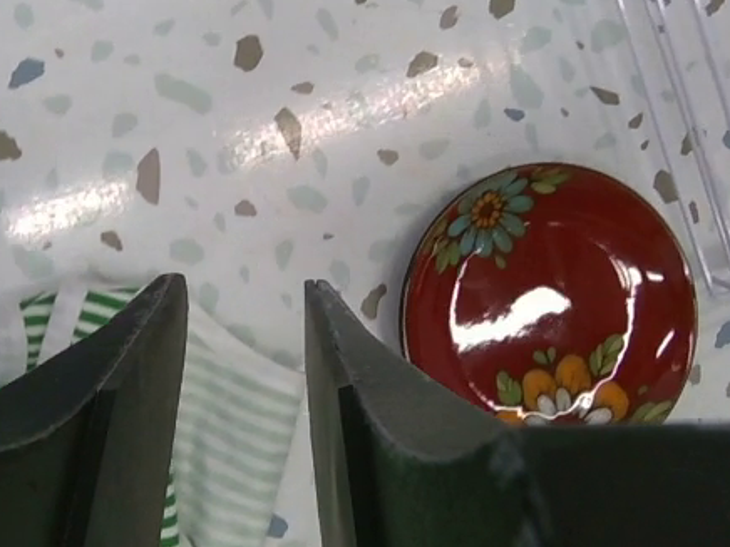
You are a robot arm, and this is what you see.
Question: From the gripper's fingertips, is the dark red flowered plate at 550,310 farther than 10 centimetres away in a straight line? Answer yes or no.
Answer: yes

Question: Gripper to the right of the green-white striped cloth at 238,412? Answer yes or no.
Answer: yes

Question: Is the green-white striped cloth at 238,412 located up or down from the dark red flowered plate at 550,310, as seen in the picture?
Answer: down

